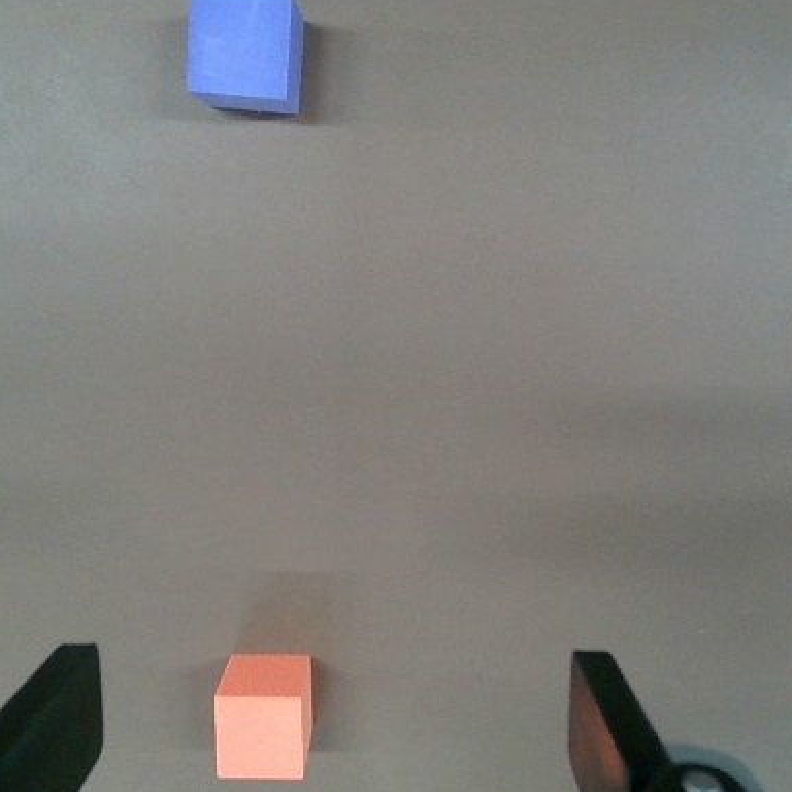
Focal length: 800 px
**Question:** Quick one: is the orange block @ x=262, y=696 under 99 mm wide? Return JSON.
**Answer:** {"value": true}

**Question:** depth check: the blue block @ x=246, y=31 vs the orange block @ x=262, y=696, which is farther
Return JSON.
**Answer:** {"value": "orange block"}

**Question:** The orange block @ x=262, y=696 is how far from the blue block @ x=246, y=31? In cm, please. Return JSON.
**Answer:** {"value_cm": 43.2}

